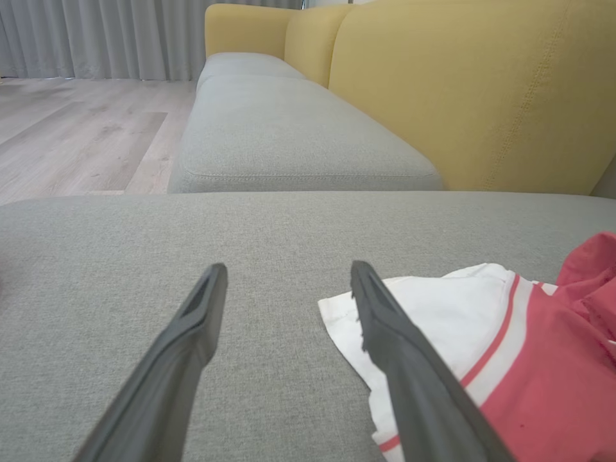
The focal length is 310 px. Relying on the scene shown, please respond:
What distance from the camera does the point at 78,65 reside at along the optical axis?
2.982 metres

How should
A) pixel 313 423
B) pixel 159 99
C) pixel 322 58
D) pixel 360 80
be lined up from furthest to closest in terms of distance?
pixel 159 99, pixel 322 58, pixel 360 80, pixel 313 423

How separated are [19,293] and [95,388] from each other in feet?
0.405

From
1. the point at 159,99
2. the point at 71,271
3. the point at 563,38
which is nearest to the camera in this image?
the point at 71,271

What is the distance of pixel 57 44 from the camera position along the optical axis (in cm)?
285.2

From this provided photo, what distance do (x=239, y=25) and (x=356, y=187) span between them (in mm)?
2426

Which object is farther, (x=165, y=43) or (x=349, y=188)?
(x=165, y=43)

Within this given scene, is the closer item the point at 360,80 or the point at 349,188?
the point at 349,188

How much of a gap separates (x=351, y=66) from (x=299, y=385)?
51.87 inches

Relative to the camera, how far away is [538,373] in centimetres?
15.8

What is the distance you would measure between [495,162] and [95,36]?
148.06 inches

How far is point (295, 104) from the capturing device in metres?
0.919

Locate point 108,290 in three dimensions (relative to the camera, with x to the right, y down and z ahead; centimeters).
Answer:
(-15.8, 4.7, 23.4)

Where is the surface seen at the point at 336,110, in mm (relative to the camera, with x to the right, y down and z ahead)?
(81, -345, 919)

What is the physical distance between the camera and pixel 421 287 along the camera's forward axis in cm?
21.6

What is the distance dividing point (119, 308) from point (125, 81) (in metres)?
3.665

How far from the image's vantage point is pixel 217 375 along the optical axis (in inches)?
7.33

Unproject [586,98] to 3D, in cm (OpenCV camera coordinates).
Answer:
(48.7, -23.2, 56.6)

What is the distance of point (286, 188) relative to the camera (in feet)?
1.911

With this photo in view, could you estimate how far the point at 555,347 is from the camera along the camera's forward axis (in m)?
0.180

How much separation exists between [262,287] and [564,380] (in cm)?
19.5

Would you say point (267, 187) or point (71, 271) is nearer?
point (71, 271)

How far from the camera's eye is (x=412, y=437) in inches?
2.52
